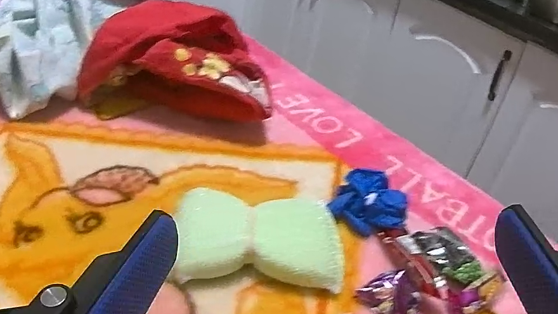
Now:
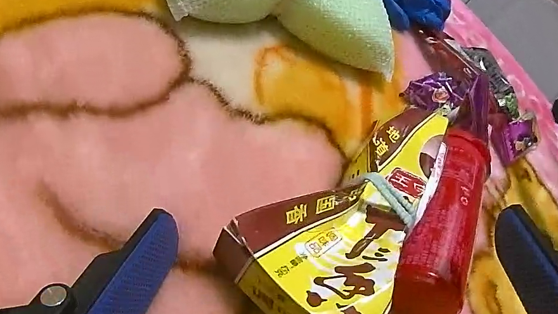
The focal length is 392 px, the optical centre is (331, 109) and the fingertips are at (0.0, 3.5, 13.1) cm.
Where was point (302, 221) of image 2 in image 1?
out of view
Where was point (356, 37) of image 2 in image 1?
[299, 273]
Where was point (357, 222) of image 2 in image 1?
out of view
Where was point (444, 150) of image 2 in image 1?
out of view
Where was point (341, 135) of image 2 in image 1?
out of view
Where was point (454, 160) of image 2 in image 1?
out of view
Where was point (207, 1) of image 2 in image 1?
[196, 271]
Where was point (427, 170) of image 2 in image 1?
out of view
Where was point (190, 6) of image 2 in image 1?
[187, 275]
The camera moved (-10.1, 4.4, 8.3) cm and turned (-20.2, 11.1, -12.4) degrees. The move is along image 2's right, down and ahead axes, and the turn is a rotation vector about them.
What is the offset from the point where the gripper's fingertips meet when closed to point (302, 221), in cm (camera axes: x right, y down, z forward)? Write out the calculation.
In image 1: out of view, so can't triangulate
Depth by eye ≈ 10.6 cm
Right of the camera = (x − centre x) × depth ÷ focal length = (302 − 331) × 10.6 ÷ 392 = -0.8 cm
Down from the camera = (y − centre y) × depth ÷ focal length = (221 − 109) × 10.6 ÷ 392 = 3.0 cm
Offset = (right, down, depth) − fingertips = (-0.8, 3.0, 10.6) − (0.0, 3.5, 13.1) = (-0.8, -0.5, -2.5) cm
Between the fingers? yes
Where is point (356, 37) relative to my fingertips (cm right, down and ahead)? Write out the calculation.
In image 1: (299, 273)
Lens distortion: small
With the camera's turn undone = (299, 273) rotated by (20.2, -11.1, 12.4) degrees = (206, 112)
Shift in x = 206 − 356 = -150 px
Pixels from centre = 206 − 331 = -125 px
Depth = (focal length × move right − pixels from centre × move ahead) ÷ shift = (392 × (-10.1) − (-125) × 8.3) ÷ (-150) = (-3959.2 − (-1037.5)) ÷ (-150) = -2921.7 ÷ (-150) = 19.5 cm
Right of the camera = (x − centre x) × depth ÷ focal length = (356 − 331) × 19.5 ÷ 392 = 1.2 cm
Down from the camera = (y − centre y) × depth ÷ focal length = (37 − 109) × 19.5 ÷ 392 = -3.6 cm
Offset = (right, down, depth) − fingertips = (1.2, -3.6, 19.5) − (0.0, 3.5, 13.1) = (1.2, -7.1, 6.4) cm
Between the fingers? no
